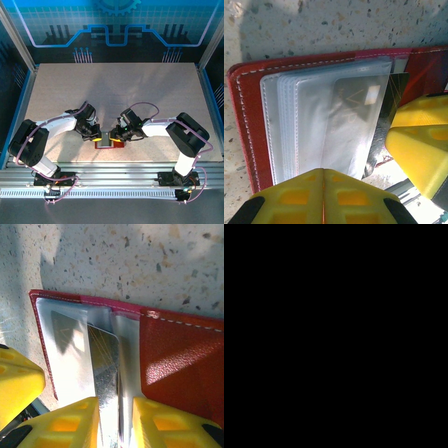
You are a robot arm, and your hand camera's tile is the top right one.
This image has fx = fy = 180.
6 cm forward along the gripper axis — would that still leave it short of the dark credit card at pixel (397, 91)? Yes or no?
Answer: No.
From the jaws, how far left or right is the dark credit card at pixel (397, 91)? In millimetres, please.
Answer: 45 mm to the right.
